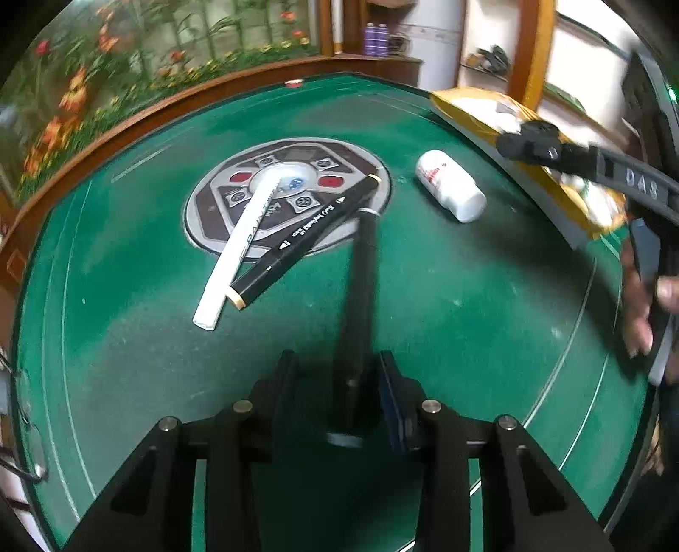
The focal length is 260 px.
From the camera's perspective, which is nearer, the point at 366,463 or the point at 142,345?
the point at 366,463

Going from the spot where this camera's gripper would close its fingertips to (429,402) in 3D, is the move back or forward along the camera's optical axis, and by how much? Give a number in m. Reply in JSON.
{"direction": "back", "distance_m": 0.055}

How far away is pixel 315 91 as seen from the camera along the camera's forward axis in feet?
1.375

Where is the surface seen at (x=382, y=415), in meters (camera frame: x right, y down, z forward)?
(0.021, 0.062, 0.113)

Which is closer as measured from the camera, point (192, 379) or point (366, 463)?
point (366, 463)

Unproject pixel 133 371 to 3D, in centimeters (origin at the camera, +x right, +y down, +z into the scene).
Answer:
(-12.9, 5.3, 12.2)

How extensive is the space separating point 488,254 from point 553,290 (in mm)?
63

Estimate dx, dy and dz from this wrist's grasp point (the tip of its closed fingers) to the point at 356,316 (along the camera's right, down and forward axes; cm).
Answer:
(1.0, -1.9, 0.5)

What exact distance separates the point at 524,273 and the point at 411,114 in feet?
1.022

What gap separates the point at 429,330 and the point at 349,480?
0.090 metres

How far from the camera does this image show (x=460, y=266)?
0.535 feet

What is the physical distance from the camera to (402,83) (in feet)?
1.455

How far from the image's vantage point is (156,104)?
68.8 centimetres

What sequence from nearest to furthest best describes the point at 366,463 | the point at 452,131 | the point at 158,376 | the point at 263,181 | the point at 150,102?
1. the point at 366,463
2. the point at 158,376
3. the point at 263,181
4. the point at 452,131
5. the point at 150,102

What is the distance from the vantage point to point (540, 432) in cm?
9.8

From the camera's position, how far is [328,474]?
0.098 m

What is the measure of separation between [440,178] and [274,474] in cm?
21.8

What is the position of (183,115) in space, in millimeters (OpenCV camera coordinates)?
(-329, -366, 399)

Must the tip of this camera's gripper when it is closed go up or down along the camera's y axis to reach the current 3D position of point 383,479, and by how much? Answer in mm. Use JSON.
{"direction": "down", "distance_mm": 54}

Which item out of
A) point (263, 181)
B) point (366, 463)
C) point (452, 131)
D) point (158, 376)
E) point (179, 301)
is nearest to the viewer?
point (366, 463)

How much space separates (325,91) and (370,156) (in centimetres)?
31.2

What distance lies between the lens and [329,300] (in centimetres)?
15.0

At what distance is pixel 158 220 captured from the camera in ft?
0.659

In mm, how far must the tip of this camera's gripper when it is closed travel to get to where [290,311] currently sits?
37

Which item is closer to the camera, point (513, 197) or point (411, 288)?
point (411, 288)

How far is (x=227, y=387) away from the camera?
121 millimetres

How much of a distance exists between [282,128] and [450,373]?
1.114ft
